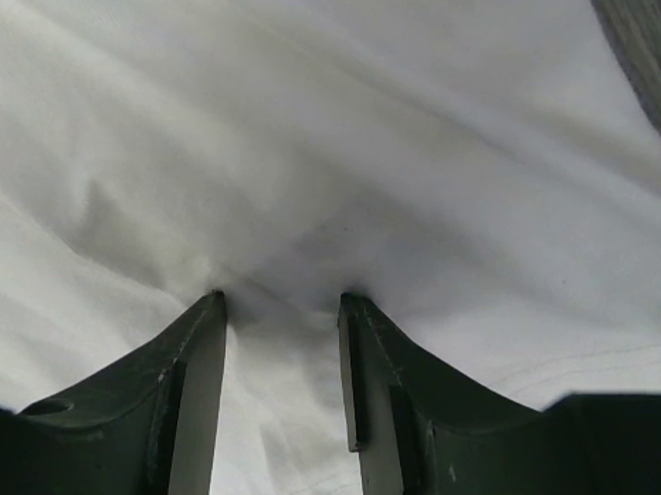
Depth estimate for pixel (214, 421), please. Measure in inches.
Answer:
Roughly 4.8 inches.
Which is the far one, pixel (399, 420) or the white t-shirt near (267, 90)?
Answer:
The white t-shirt near (267, 90).
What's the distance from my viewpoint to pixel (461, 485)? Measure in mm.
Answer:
Roughly 53 millimeters.
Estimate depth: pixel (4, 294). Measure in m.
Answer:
Roughly 0.144 meters.
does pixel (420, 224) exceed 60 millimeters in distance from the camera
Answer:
Yes.
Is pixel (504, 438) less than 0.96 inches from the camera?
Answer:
No.
